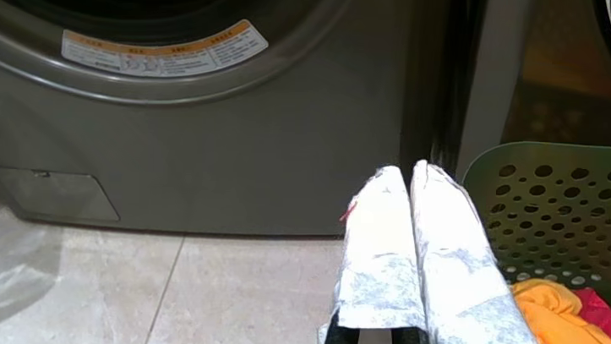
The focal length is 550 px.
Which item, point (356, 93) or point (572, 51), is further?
point (356, 93)

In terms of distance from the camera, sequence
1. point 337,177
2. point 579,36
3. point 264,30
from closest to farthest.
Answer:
1. point 579,36
2. point 264,30
3. point 337,177

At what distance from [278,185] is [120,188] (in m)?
0.230

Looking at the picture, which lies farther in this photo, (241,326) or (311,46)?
(241,326)

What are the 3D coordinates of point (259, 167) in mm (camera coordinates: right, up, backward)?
(-61, 4, -748)

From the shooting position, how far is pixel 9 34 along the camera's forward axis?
0.666m

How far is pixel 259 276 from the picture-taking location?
2.749ft

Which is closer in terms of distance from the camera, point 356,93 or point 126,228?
point 356,93

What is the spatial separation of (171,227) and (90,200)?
0.406 feet

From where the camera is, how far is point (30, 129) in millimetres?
747

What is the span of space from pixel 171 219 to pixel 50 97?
0.248 m

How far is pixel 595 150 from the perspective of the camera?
1.793 ft

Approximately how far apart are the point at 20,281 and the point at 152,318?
22.6 centimetres

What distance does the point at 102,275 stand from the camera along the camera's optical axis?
33.98 inches

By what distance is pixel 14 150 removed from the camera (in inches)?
31.04

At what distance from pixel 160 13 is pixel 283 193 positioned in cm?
28.2

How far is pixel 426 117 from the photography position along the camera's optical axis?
0.678 m

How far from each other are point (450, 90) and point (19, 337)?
68.8 cm

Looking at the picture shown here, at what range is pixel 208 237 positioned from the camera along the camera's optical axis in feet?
2.928

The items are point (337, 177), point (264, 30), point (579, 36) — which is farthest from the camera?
point (337, 177)

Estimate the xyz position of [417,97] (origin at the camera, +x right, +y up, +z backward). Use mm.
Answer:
(134, 88, -645)

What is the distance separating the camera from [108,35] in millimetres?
657

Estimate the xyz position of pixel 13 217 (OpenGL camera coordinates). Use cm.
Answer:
(-48.5, -7.8, -95.5)
